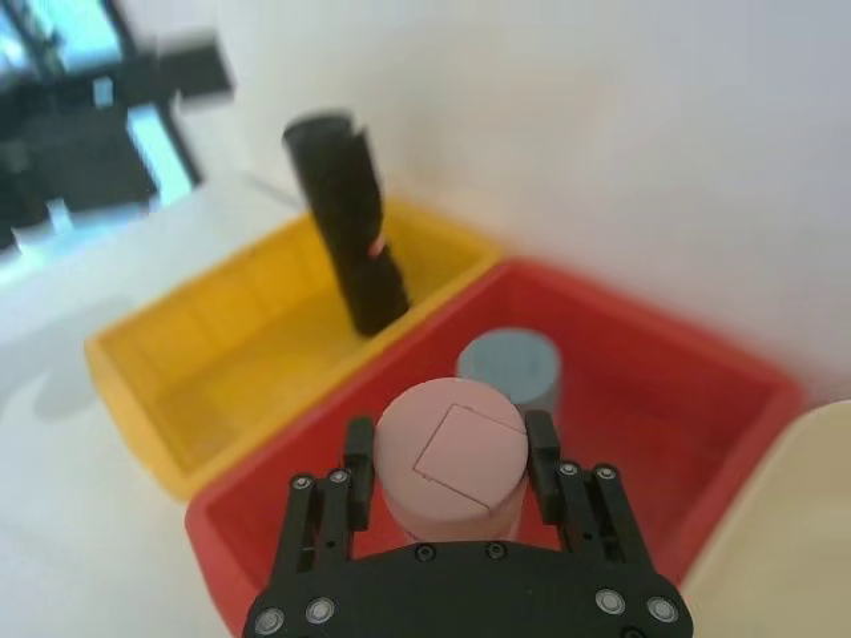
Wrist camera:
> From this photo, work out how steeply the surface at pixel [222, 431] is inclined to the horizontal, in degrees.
about 0 degrees
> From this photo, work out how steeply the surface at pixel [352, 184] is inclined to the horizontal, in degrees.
about 83 degrees
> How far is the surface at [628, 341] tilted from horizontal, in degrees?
about 87 degrees
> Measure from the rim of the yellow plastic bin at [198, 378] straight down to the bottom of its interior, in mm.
about 69 millimeters
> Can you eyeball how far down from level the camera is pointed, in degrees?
about 42 degrees
